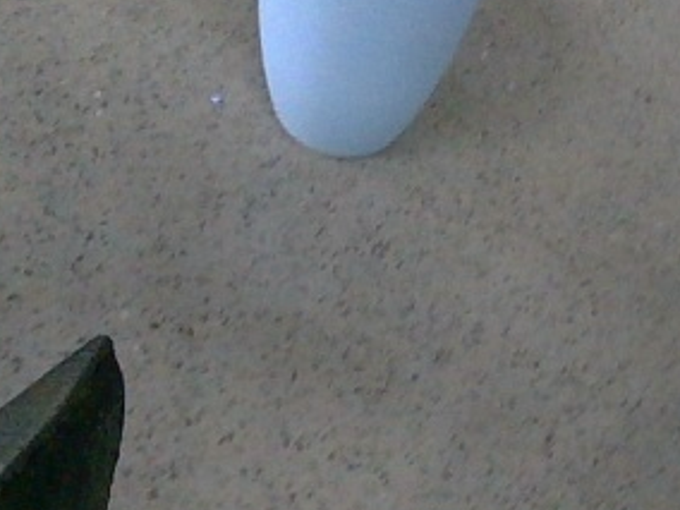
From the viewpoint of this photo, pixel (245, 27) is 15.5 inches away.
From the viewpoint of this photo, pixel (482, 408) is 12.6 inches away.
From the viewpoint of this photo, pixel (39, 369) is 12.1 inches away.
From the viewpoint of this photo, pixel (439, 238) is 13.9 inches away.
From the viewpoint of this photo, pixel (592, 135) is 15.4 inches away.
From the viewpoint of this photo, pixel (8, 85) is 14.3 inches away.
